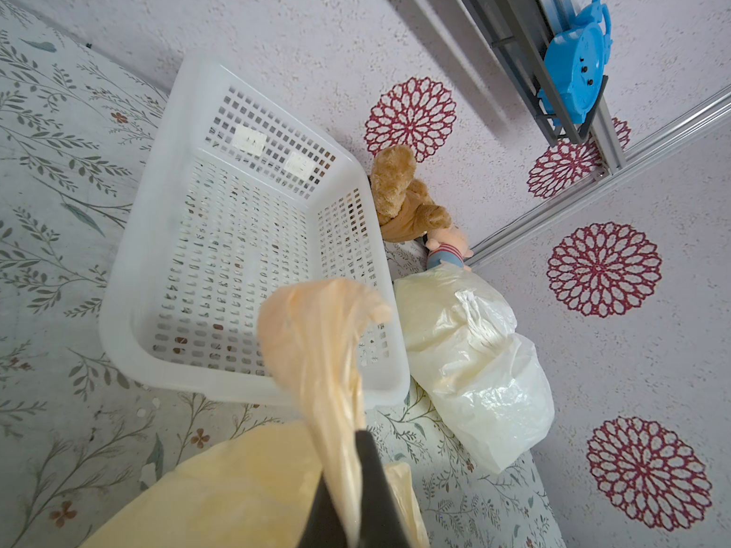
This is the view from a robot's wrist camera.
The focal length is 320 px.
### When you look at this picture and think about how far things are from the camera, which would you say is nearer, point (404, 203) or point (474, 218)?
Point (404, 203)

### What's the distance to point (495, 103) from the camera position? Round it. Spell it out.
Twenty-two inches

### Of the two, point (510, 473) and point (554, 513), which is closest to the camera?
Point (510, 473)

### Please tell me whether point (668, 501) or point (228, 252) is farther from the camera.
Point (668, 501)

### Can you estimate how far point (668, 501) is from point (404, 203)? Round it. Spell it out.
Twenty-seven inches

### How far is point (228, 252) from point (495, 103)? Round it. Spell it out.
Twenty inches

